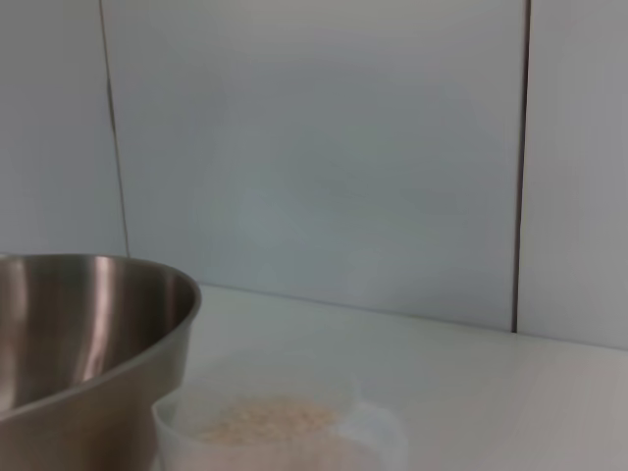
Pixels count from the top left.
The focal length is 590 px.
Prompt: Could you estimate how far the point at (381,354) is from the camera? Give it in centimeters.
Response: The point at (381,354) sits about 42.5cm away.

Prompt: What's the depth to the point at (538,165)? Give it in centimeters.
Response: Its depth is about 42.1cm.

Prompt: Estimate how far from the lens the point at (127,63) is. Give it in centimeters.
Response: About 57.5cm from the camera.

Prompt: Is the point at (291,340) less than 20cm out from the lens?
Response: no

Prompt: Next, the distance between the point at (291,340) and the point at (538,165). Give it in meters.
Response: Close to 0.220m.

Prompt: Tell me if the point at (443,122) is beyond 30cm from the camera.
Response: yes

